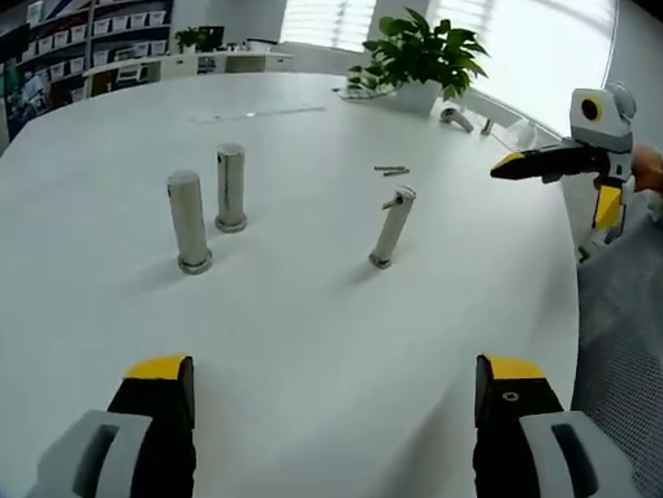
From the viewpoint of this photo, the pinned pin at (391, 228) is 186 millimeters away.
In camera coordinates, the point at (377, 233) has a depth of 238 millimeters.
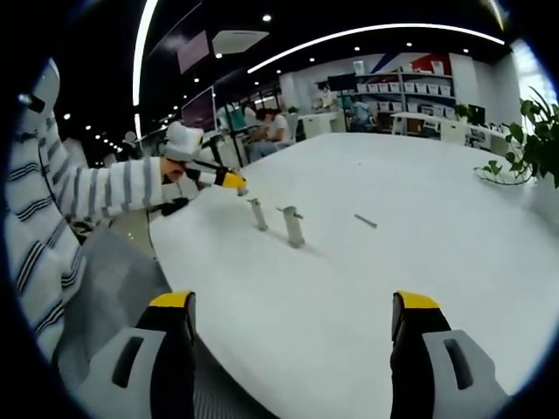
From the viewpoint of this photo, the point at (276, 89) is 5024 millimeters away.
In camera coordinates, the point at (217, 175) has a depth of 339 millimeters.
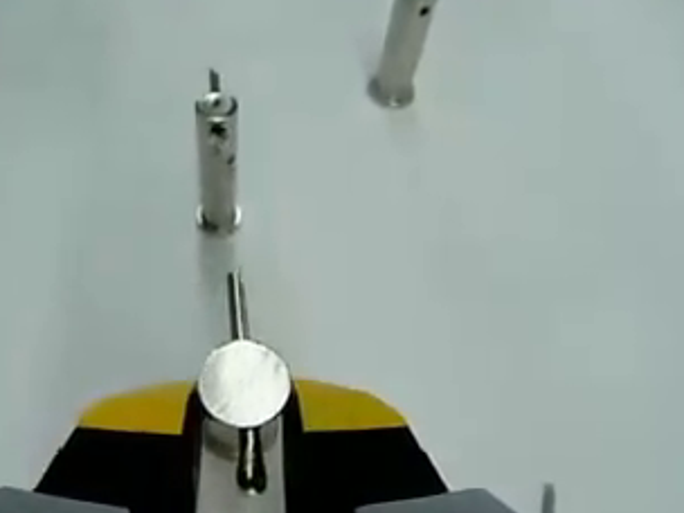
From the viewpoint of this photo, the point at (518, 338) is 187 millimeters away.
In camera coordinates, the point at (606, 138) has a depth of 269 millimeters.
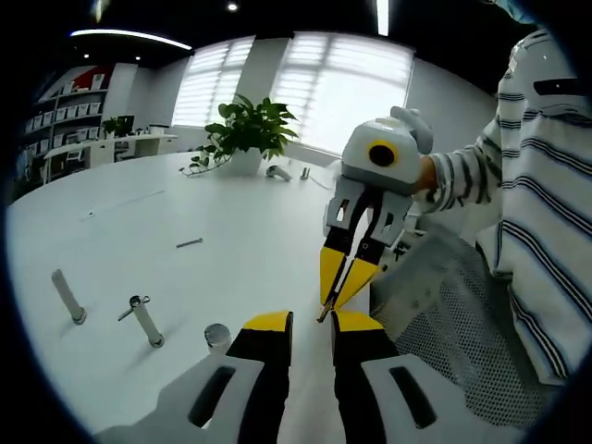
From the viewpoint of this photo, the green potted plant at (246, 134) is 703 millimeters away.
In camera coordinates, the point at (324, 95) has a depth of 2081 millimeters.
